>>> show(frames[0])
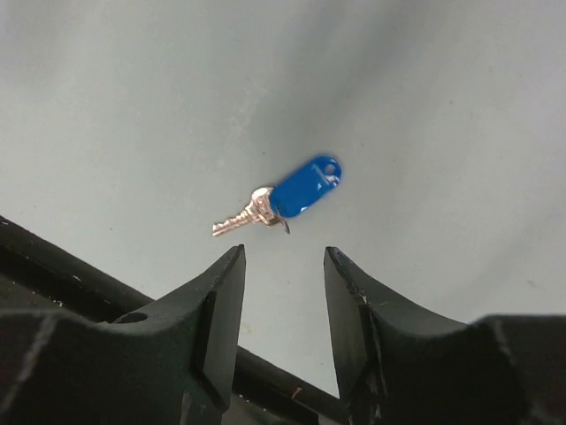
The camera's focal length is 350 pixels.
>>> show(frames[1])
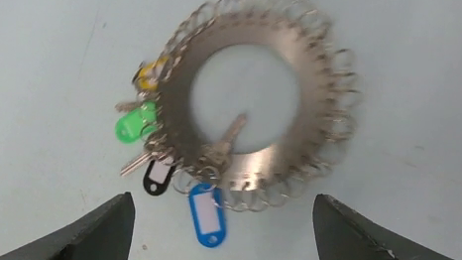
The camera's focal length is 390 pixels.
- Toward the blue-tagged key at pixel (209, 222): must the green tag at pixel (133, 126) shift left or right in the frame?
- Right.
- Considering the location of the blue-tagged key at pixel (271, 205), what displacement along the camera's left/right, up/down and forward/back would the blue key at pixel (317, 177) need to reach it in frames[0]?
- 2.8 cm left / 1.7 cm down / 0.7 cm forward.
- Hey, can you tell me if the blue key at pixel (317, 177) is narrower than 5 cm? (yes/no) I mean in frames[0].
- Yes.
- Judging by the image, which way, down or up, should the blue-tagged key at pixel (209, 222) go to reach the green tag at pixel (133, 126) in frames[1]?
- Up.
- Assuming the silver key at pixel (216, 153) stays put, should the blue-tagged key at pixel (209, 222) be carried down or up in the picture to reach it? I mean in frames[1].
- Up.
